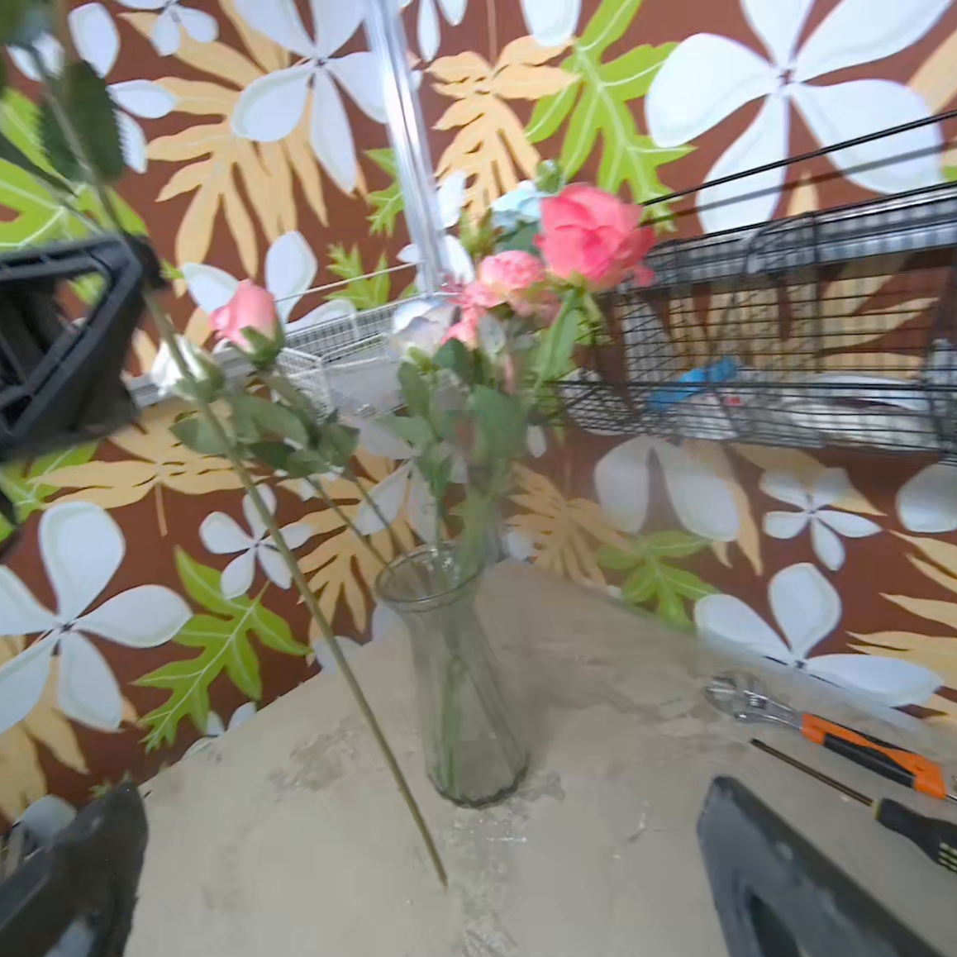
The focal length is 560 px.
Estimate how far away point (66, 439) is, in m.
0.217
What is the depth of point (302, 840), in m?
0.535
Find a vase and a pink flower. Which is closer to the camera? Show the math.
Vase: pixel (474, 752), depth ~ 50.8 cm
Pink flower: pixel (596, 245), depth ~ 33.9 cm
Comparison: 33.9 < 50.8
Answer: pink flower
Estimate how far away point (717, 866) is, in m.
0.090
